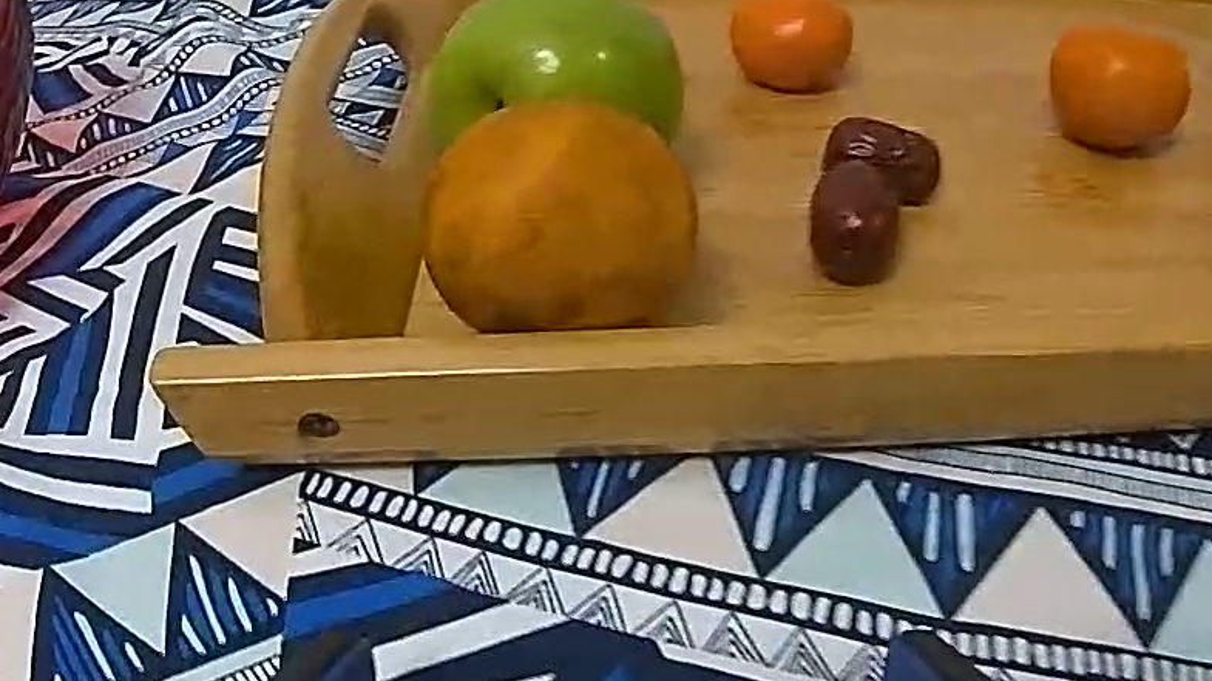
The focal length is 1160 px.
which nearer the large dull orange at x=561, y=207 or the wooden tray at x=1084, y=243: large dull orange
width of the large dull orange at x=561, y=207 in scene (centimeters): 4.8
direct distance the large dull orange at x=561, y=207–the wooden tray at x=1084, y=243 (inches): 5.4
